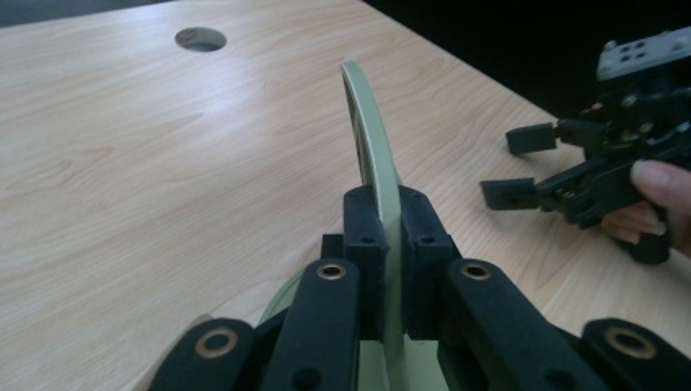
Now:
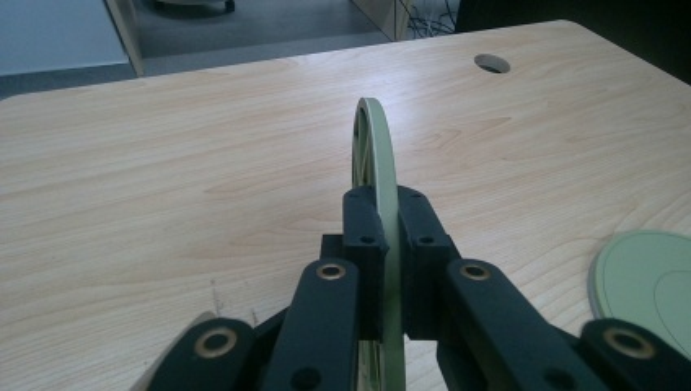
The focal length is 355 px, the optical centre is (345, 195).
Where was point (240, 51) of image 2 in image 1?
out of view
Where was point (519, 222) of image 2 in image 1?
[162, 285]
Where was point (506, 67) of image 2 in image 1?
[223, 42]
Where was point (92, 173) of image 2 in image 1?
out of view
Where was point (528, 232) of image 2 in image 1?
[174, 299]
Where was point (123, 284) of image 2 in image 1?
out of view
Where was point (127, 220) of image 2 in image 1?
out of view
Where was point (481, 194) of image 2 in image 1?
[110, 252]
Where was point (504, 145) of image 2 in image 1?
[178, 159]
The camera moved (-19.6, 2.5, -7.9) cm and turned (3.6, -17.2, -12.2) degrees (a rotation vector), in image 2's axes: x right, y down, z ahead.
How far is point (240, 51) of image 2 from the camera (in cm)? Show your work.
In image 1: out of view, so can't triangulate
Depth ~ 151.1 cm
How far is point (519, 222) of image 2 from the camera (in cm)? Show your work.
In image 1: (162, 285)
Lens distortion: small
Without the rotation = (162, 285) rotated by (-3.6, 17.2, 12.2) degrees = (265, 272)
Shift in x = 265 - 519 = -254 px
Pixels from centre = 265 - 345 = -80 px
Depth = (focal length * move right - pixels from centre * move ahead) / shift = (355 * (-19.6) - (-80) * (-7.9)) / (-254) = (-6958 - 632) / (-254) = -7590 / (-254) = 29.9 cm
